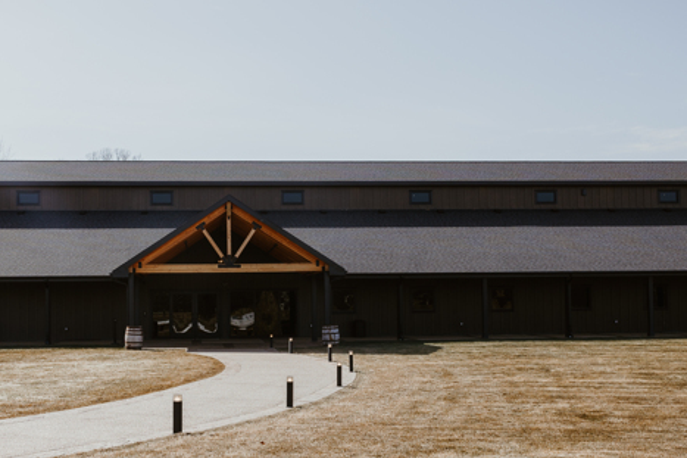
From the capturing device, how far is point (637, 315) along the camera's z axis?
33984 millimetres

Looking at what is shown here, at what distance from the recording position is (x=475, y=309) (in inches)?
1294

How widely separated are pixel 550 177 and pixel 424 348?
681 inches

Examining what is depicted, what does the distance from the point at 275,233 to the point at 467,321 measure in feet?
34.3

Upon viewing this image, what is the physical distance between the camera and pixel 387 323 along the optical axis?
31950mm

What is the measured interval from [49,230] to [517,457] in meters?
28.5

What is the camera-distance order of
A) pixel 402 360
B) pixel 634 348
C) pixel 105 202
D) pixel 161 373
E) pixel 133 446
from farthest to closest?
pixel 105 202, pixel 634 348, pixel 402 360, pixel 161 373, pixel 133 446

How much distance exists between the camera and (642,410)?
12.6m

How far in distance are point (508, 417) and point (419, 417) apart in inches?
54.4

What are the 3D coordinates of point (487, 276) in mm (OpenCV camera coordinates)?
(5878, 2021, 30942)

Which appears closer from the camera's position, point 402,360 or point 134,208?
point 402,360

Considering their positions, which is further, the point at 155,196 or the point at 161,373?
the point at 155,196

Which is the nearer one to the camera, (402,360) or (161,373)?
(161,373)

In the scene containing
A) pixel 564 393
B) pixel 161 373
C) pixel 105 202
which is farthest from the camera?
pixel 105 202

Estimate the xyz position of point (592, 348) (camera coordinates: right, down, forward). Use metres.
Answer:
(8.52, 4.20, 26.13)

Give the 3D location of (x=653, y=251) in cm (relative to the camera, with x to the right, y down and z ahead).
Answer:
(1360, 108, 3403)

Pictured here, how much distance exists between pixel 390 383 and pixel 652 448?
23.9ft

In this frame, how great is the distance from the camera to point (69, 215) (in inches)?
1356

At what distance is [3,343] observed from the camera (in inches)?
1104

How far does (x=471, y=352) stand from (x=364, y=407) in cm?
1238

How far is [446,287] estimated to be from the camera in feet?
108

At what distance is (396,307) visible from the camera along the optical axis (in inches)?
1265

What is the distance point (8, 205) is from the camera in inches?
1355
